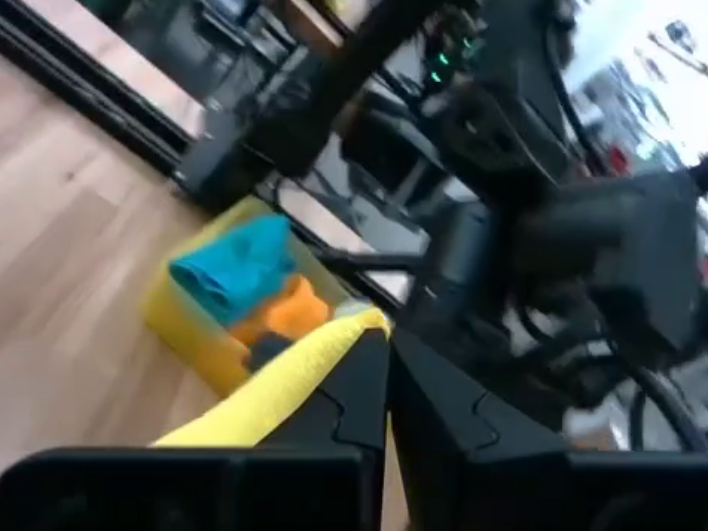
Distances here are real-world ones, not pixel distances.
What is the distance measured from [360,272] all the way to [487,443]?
57.1 centimetres

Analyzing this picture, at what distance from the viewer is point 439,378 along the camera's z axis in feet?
0.255

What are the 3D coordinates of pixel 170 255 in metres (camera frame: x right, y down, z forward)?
(-0.192, -0.011, 0.502)

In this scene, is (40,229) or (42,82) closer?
(40,229)

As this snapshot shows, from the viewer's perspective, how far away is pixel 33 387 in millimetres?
337

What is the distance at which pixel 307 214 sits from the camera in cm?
64.2

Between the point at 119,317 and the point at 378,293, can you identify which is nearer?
the point at 119,317

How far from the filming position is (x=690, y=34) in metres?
3.563

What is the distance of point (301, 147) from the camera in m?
0.518

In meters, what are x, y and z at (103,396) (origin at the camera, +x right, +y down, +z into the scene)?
(-0.194, 0.101, 0.369)

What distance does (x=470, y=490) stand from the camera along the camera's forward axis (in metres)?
0.056

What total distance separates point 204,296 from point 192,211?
18.7 cm

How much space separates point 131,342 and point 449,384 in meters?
0.398

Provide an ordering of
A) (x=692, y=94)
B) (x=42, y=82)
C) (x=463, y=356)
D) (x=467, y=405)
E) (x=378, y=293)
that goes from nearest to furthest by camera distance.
(x=467, y=405) → (x=463, y=356) → (x=42, y=82) → (x=378, y=293) → (x=692, y=94)

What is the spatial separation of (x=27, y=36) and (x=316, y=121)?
0.326m

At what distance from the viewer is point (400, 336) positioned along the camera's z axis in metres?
0.098

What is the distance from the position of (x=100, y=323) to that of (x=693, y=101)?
4.412 m

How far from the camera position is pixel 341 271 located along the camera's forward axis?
2.031ft

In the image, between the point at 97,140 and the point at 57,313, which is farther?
the point at 97,140

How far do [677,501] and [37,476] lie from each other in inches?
1.82

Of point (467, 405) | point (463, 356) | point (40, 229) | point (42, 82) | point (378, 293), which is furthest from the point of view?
point (378, 293)

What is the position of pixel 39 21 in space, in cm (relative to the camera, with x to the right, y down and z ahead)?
(-35.0, -27.2, 53.1)

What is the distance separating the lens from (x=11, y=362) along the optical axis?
1.104ft
